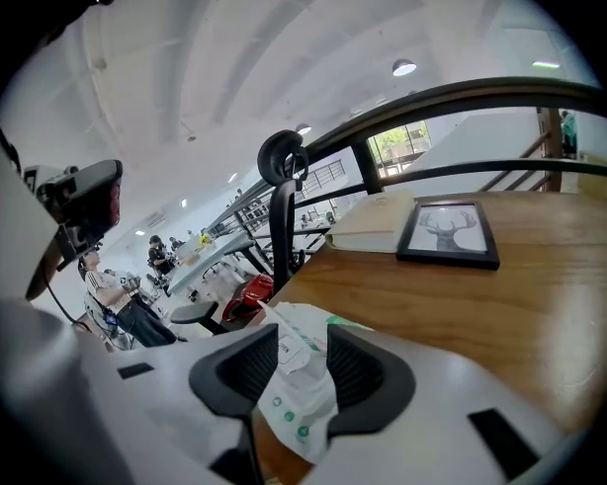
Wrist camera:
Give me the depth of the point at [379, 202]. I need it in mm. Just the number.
339
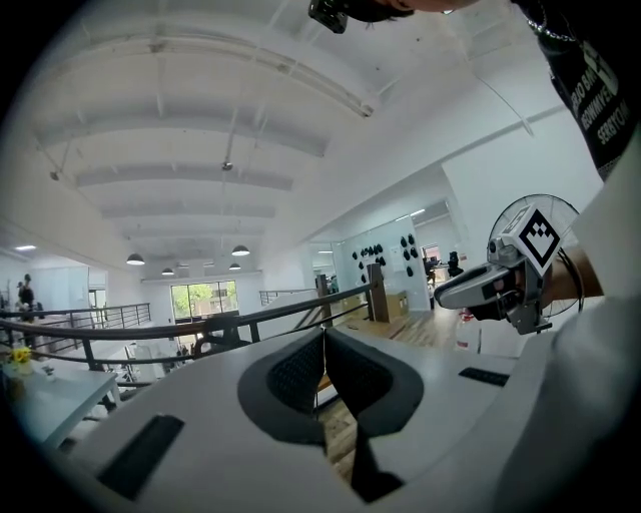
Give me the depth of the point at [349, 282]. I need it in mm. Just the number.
4939
